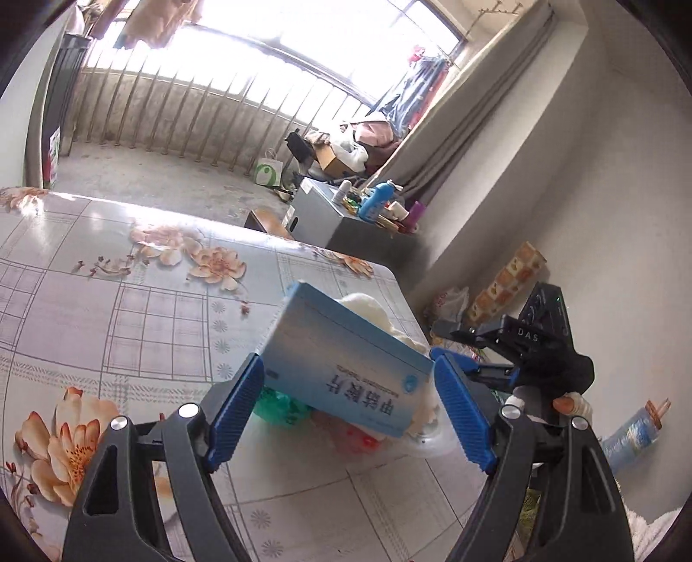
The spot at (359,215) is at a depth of 42.3 in.
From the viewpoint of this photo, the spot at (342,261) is 19.5 in away.
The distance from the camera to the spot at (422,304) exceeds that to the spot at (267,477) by 57.4 in.
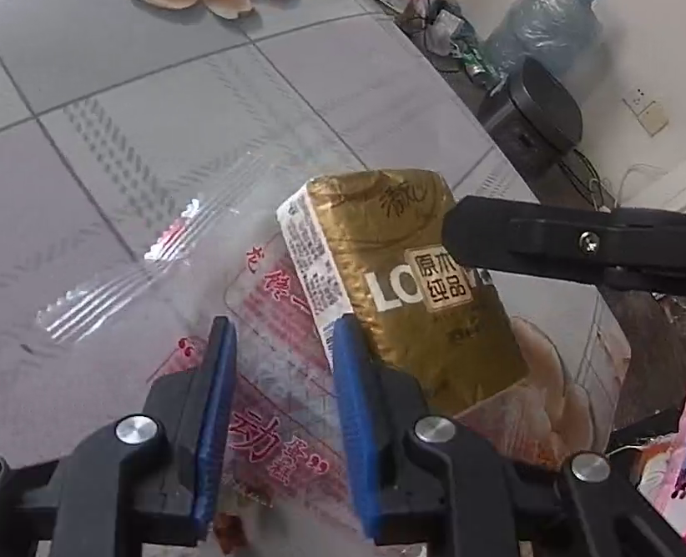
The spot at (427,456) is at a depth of 3.0 in.
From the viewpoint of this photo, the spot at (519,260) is 5.0 in away.
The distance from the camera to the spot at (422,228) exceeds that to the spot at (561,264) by 1.1 in.
